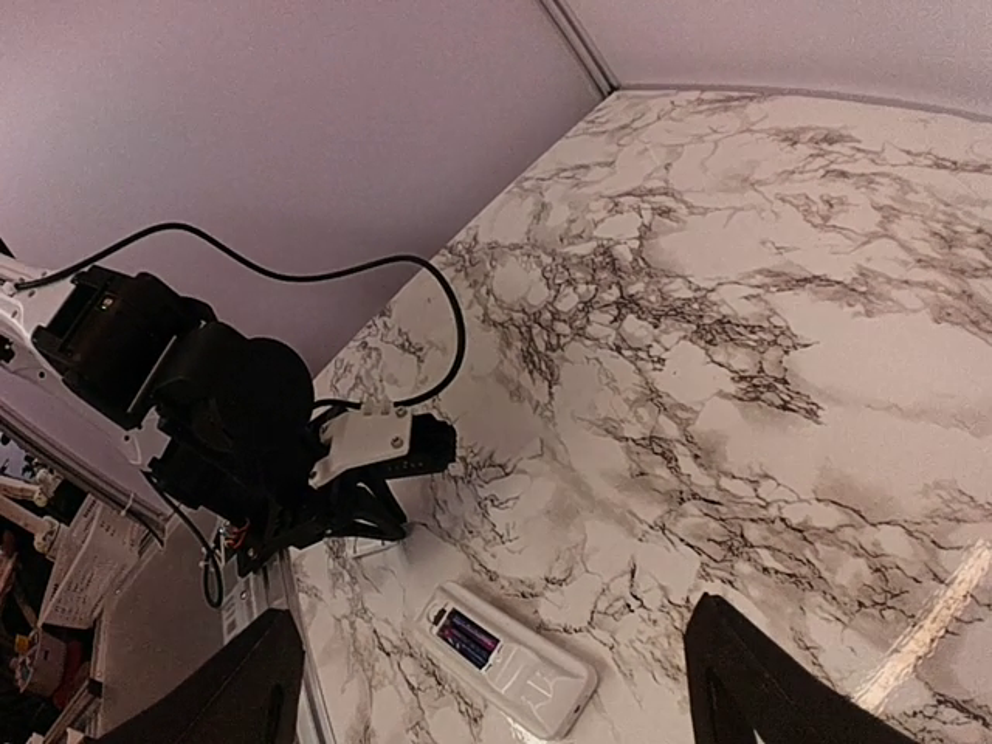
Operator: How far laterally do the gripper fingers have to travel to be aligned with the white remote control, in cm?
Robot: right 1.5
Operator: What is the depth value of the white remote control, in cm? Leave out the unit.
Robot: 26.0
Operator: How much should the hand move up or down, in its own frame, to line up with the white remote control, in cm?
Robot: down 17.4
